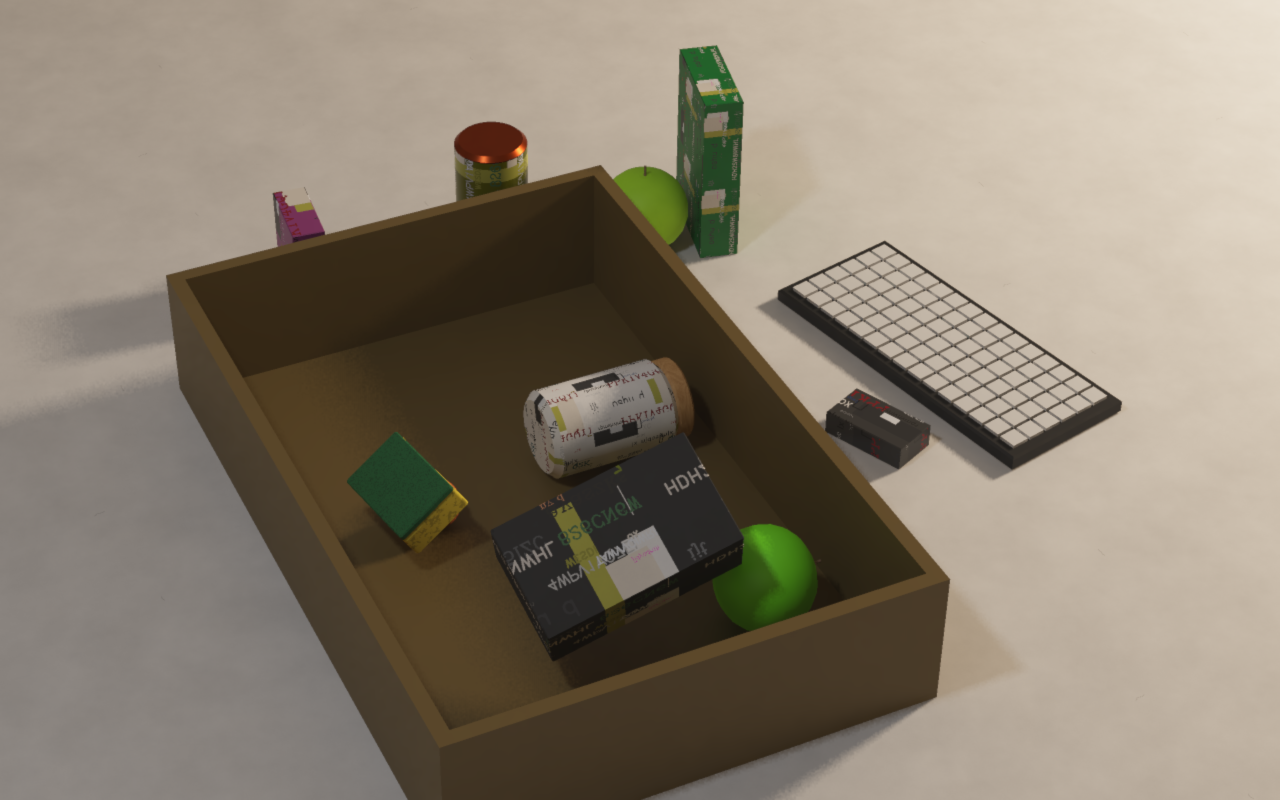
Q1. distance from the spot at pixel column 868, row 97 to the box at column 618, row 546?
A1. 87 cm.

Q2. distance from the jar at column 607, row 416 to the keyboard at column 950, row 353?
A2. 34 cm.

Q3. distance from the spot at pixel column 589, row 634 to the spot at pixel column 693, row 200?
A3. 60 cm.

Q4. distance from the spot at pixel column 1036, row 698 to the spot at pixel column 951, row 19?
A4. 101 cm.

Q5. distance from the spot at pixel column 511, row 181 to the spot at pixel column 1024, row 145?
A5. 55 cm.

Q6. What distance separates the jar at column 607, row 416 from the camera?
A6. 215 cm.

